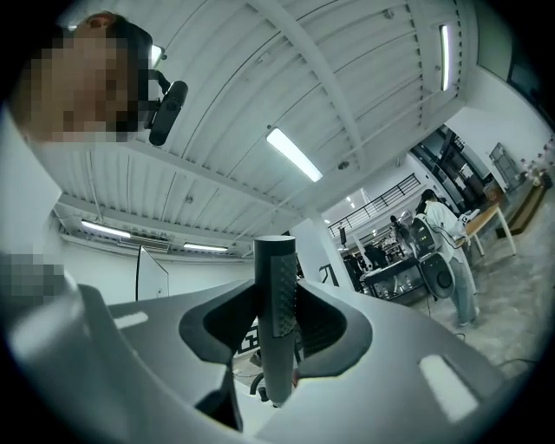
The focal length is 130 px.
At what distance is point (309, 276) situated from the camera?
3057 mm

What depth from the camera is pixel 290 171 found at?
2.233 m

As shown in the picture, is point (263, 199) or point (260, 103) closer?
point (260, 103)

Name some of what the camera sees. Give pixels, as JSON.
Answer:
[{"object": "ribbed handle", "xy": [276, 321]}]

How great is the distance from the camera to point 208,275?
12.866ft

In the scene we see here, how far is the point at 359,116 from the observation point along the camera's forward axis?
1.525 metres

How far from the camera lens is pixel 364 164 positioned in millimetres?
2331

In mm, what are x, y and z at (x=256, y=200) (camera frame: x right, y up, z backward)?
(-395, 317, -2375)

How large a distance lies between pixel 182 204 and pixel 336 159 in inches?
117.68

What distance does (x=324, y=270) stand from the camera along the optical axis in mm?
3073

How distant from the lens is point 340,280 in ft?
7.694

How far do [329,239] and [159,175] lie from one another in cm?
332.8

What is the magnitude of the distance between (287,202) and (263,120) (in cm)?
186.9

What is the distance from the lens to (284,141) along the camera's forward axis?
1378mm

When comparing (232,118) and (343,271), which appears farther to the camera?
(343,271)

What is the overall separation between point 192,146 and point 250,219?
6.990ft

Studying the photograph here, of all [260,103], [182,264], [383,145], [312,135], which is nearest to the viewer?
[260,103]

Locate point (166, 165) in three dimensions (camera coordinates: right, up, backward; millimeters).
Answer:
(-1404, 665, -1291)
